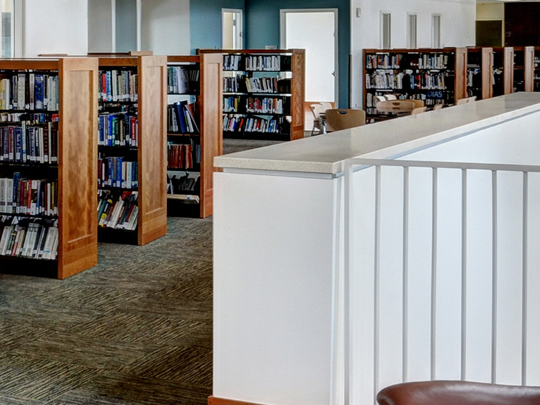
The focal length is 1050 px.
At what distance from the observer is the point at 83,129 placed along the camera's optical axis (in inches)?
304

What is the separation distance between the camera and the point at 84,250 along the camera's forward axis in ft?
25.8

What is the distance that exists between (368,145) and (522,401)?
1834 millimetres

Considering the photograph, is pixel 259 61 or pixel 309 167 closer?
pixel 309 167

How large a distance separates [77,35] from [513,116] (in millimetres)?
5642

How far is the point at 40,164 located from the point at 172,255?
1380 mm

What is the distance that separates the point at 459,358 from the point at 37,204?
3212 millimetres

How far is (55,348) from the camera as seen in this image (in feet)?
18.8

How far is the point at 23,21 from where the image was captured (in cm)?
1072

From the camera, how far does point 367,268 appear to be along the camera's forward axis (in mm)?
4538

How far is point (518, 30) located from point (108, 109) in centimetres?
2289

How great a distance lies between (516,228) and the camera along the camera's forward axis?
8.35 meters

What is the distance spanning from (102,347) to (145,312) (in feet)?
2.70

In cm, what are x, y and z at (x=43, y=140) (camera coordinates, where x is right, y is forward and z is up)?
(-168, 763, 46)

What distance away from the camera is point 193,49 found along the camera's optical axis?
19.5m

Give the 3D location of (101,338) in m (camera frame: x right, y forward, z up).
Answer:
(-0.97, 5.99, -0.78)

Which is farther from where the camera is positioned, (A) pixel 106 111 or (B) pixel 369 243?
(A) pixel 106 111

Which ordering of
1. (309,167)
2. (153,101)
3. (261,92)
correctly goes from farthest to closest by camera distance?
(261,92)
(153,101)
(309,167)

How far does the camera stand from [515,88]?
21903 millimetres

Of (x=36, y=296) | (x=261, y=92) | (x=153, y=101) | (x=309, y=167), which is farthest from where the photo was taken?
(x=261, y=92)

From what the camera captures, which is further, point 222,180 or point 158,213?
point 158,213

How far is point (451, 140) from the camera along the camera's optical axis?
20.0 ft

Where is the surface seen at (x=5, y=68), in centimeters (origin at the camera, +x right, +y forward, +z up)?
(-200, 775, 102)
